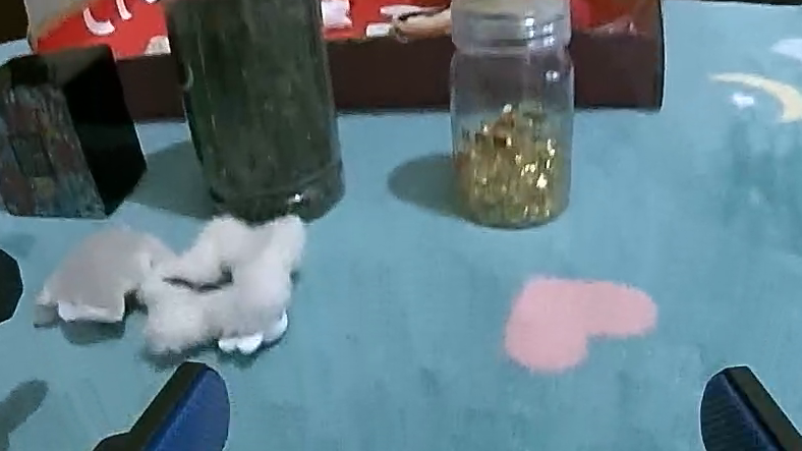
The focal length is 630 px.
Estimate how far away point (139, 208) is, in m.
0.247
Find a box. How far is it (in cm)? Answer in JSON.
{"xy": [50, 120], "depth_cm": 21.6}
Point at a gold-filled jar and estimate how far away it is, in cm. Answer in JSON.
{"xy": [514, 70], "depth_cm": 19.7}
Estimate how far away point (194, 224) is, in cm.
23.4
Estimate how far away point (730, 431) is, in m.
0.098
